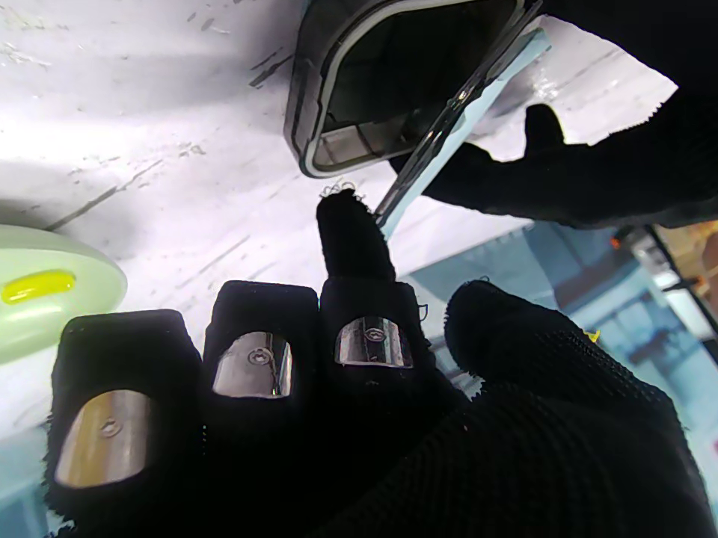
If I'm looking through this camera, how far away is point (16, 93)? 8.9 centimeters
In terms of distance from the camera, by what margin does point (5, 161) exceed point (165, 460)? 3.3 centimeters
Looking at this photo, is point (600, 311) farther from the camera than point (482, 126)? yes
